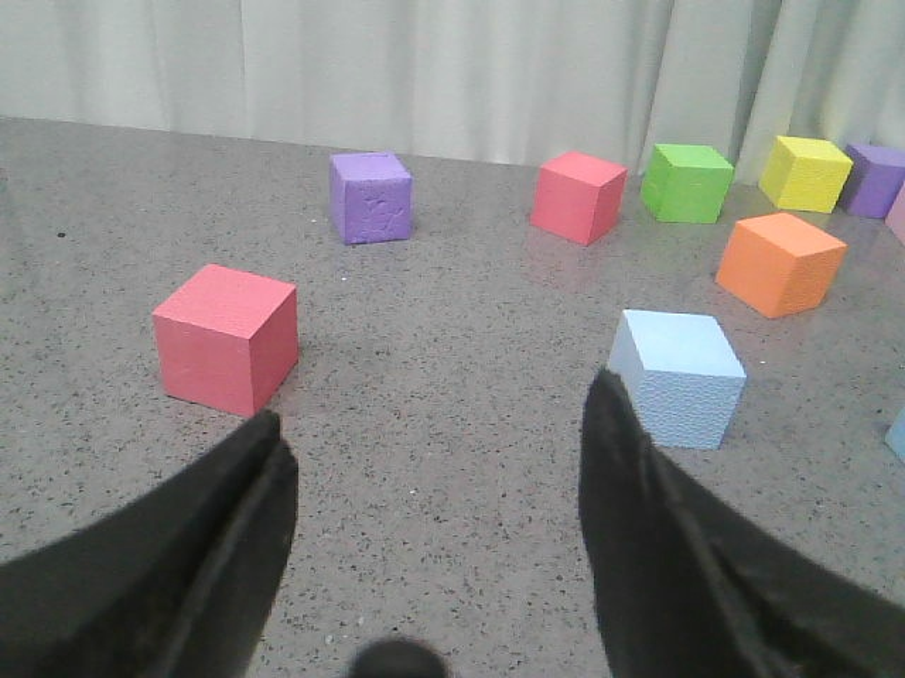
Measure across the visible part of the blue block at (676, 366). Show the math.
Actual size ≈ 8.2 cm
Edges: (670, 445), (681, 314)
Apparent size = √((681 - 670)² + (445 - 314)²) = 131 px
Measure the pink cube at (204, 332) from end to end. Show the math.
Actual size ≈ 9.4 cm
Edges: (153, 318), (297, 358)
Apparent size = √((297 - 153)² + (358 - 318)²) = 149 px
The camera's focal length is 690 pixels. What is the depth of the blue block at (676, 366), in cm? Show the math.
Depth = focal length × actual size / apparent size = 690 × 8.2 / 131 = 43.2 cm
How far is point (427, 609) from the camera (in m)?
0.323
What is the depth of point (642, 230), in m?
0.669
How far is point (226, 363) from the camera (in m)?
0.395
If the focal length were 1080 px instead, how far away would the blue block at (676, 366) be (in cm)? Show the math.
Depth = focal length × actual size / apparent size = 1080 × 8.2 / 131 = 67.6 cm
